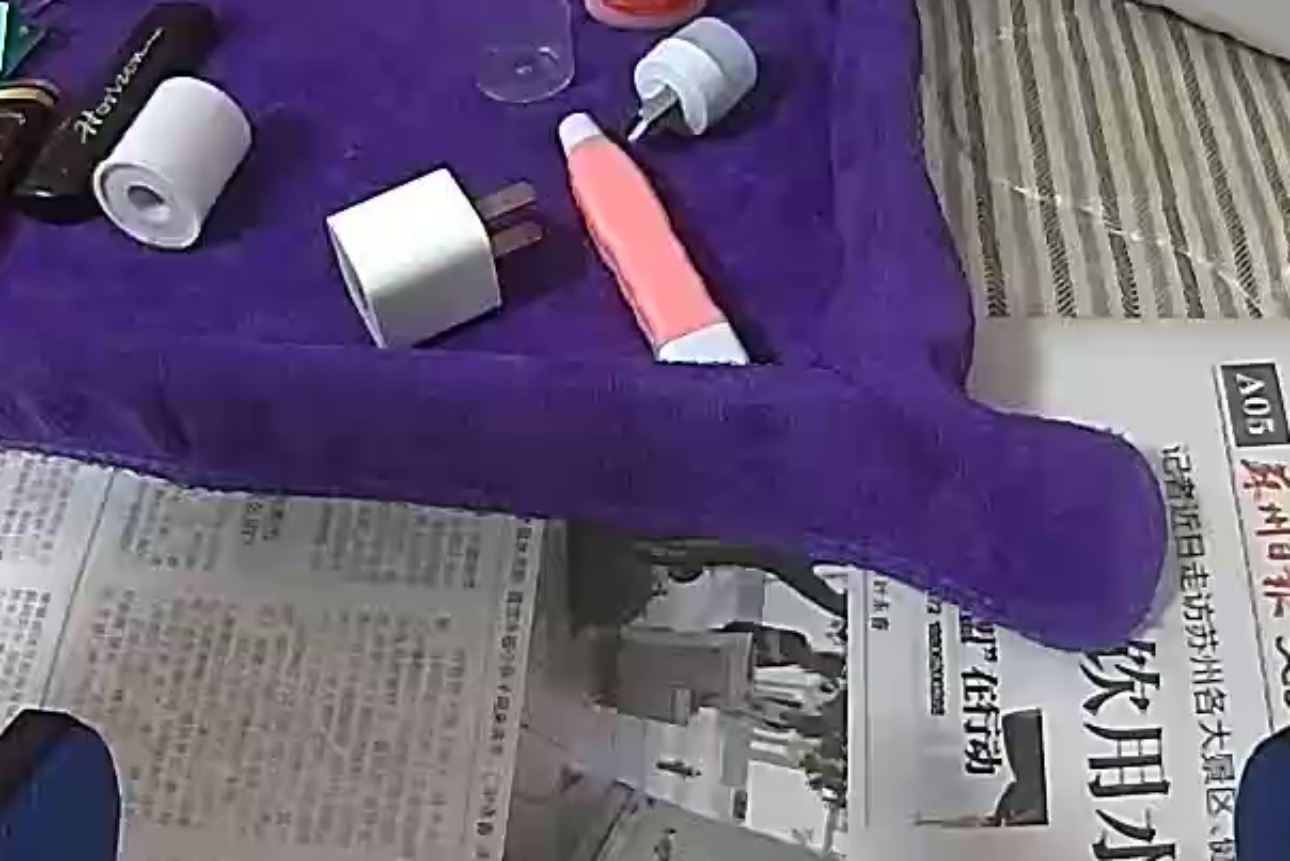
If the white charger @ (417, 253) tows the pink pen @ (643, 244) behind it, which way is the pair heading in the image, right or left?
Left
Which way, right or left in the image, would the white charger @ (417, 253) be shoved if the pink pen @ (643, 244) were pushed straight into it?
Left
